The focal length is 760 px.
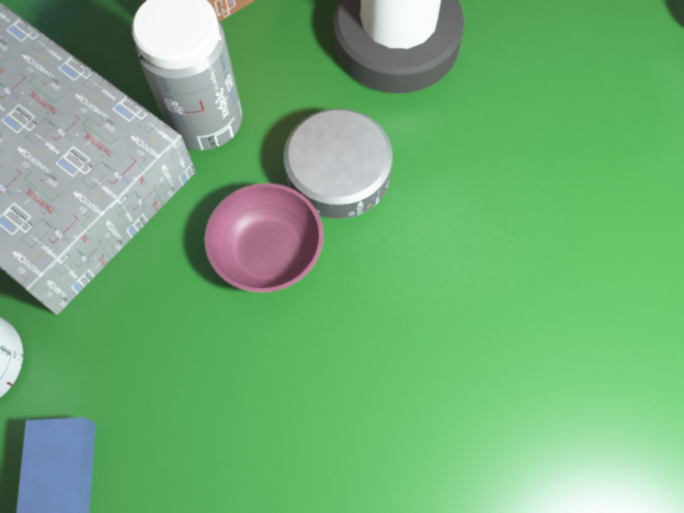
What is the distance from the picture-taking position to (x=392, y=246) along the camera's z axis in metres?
0.595

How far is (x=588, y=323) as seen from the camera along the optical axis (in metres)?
0.571

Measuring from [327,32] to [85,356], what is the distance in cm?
34.4

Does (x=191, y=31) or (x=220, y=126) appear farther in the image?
(x=220, y=126)

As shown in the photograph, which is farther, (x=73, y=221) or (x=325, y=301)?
(x=325, y=301)

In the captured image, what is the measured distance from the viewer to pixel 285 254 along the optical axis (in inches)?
23.17

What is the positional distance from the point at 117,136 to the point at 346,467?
295mm

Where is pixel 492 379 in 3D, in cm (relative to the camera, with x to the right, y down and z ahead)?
(11.0, 9.0, 55.6)

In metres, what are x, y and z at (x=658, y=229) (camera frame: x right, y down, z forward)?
(0.251, -0.021, 0.599)

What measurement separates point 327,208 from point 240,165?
90mm

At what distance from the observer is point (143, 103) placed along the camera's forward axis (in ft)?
2.115

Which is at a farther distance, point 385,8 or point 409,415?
point 385,8

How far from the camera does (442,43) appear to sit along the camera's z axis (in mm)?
624

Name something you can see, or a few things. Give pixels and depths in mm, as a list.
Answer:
- jar [188,70]: 527 mm
- box [73,166]: 555 mm
- can [339,162]: 583 mm
- bowl [263,238]: 594 mm

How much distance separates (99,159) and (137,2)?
20.4 cm

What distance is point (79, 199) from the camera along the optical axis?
545 millimetres

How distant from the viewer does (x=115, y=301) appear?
579 millimetres

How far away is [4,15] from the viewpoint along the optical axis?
606 millimetres
